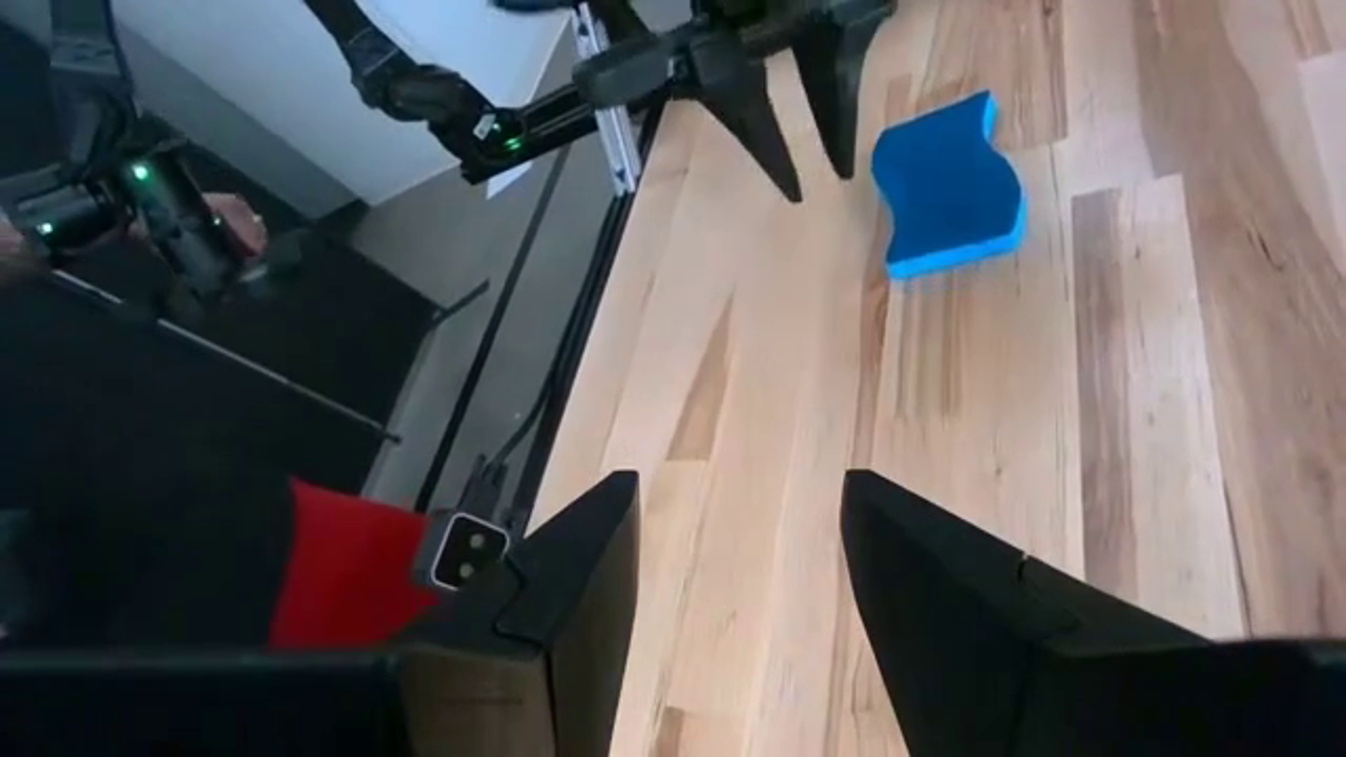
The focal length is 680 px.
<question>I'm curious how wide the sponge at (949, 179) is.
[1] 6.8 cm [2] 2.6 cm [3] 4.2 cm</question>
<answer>[1]</answer>
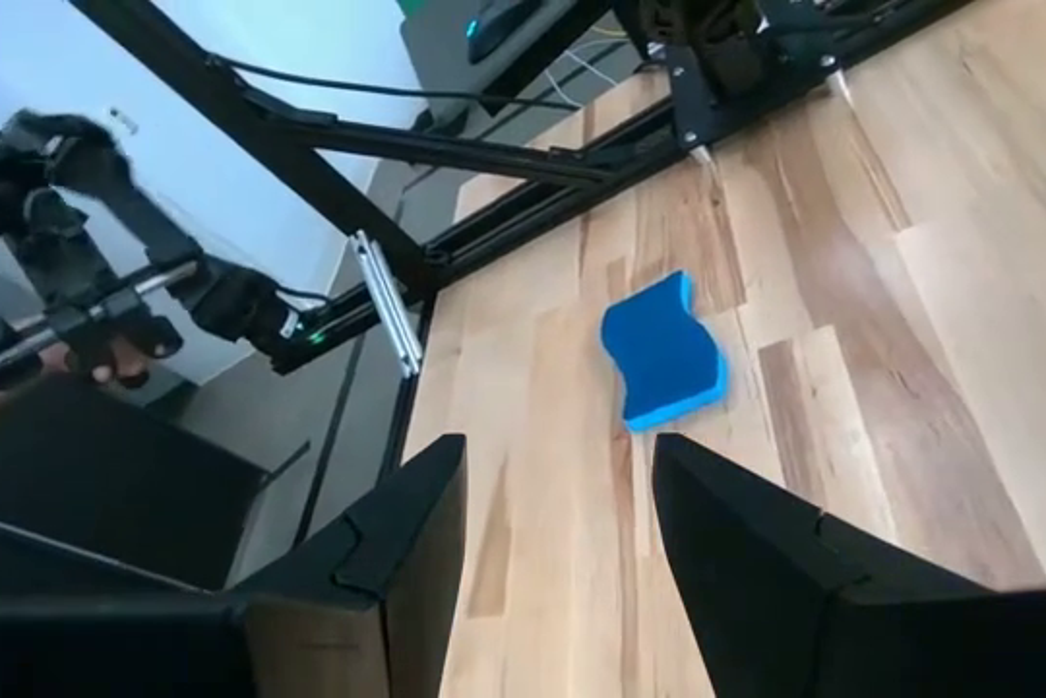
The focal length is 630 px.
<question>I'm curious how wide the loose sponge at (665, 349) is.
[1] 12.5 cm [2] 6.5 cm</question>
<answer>[2]</answer>
